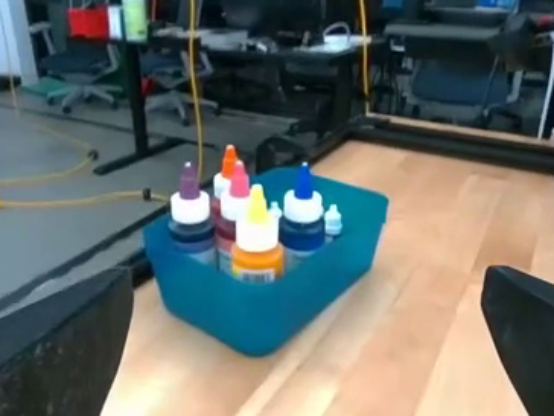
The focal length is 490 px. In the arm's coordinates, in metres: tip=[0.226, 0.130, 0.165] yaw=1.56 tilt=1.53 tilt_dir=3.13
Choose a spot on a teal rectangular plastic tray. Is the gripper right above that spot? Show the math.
Teal rectangular plastic tray: at (279, 299)
Where the gripper would land: below the image
Offset right in the image ~ 0.000 m
Offset up in the image ~ 0.183 m
Image right, in the arm's axes = (cos(yaw), sin(yaw)) = (cos(1.56), sin(1.56)) = (0.011, 1.000)
Image up, in the arm's axes = (-sin(yaw), cos(yaw)) = (-1.000, 0.011)
Move = offset right * image right + offset up * image up = 0.000 * (0.011, 1.000) + 0.183 * (-1.000, 0.011) = (-0.183, 0.002) m
New position = tip + move = (0.226, 0.130) + (-0.183, 0.002) = (0.043, 0.132) m
Distance to move = sqrt((-0.183)**2 + 0.002**2) = 0.183 m
Lined up (within 0.02 m)? 0.183 >= 0.02, so no
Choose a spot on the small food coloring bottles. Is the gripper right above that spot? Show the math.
Small food coloring bottles: at (256, 232)
Where the gripper would land: below the image
Offset right in the image ~ -0.016 m
Offset up in the image ~ 0.189 m
Image right, in the arm's axes = (cos(yaw), sin(yaw)) = (cos(1.56), sin(1.56)) = (0.011, 1.000)
Image up, in the arm's axes = (-sin(yaw), cos(yaw)) = (-1.000, 0.011)
Move = offset right * image right + offset up * image up = -0.016 * (0.011, 1.000) + 0.189 * (-1.000, 0.011) = (-0.189, -0.014) m
New position = tip + move = (0.226, 0.130) + (-0.189, -0.014) = (0.037, 0.116) m
Distance to move = sqrt((-0.189)**2 + (-0.014)**2) = 0.190 m
Lined up (within 0.02 m)? 0.190 >= 0.02, so no
